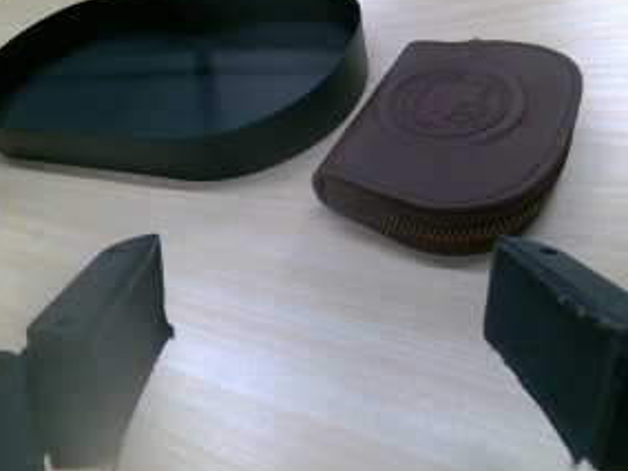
<question>Estimate the distance from the camera to the brown zip pouch located at [461, 135].
[a] 19 cm
[b] 5 cm
[c] 10 cm</question>
<answer>a</answer>
<question>Along the viewing direction, how far away is the tray located at [180, 144]?
[a] 23 cm
[b] 33 cm
[c] 16 cm</question>
<answer>a</answer>
<question>The spot at pixel [319, 341] and the spot at pixel [388, 67]: which is further from the camera?
[a] the spot at pixel [319, 341]
[b] the spot at pixel [388, 67]</question>
<answer>b</answer>
<question>distance camera the spot at pixel [580, 399]
[a] 16 cm
[b] 75 cm
[c] 35 cm
[d] 8 cm</question>
<answer>d</answer>
<question>I want the one farther from the camera, the spot at pixel [379, 292] or the spot at pixel [105, 166].
[a] the spot at pixel [379, 292]
[b] the spot at pixel [105, 166]</question>
<answer>b</answer>
<question>What's the distance between the spot at pixel [580, 399] and the tray located at [180, 144]?
[a] 20 cm
[b] 43 cm</question>
<answer>a</answer>
<question>The spot at pixel [105, 166] from the brown zip pouch located at [461, 135], distance?
[a] 43 cm
[b] 20 cm</question>
<answer>b</answer>
<question>whether the spot at pixel [416, 379] is farther from the viewer than the spot at pixel [434, 69]
[a] No
[b] Yes</question>
<answer>a</answer>
